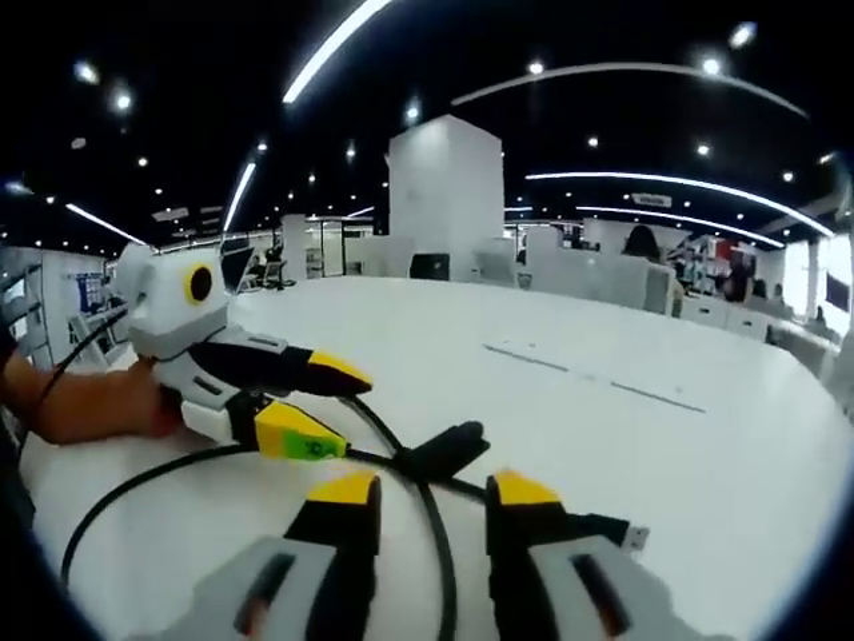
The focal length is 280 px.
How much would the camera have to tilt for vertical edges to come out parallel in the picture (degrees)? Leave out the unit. 14
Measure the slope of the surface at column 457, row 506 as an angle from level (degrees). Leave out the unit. 0
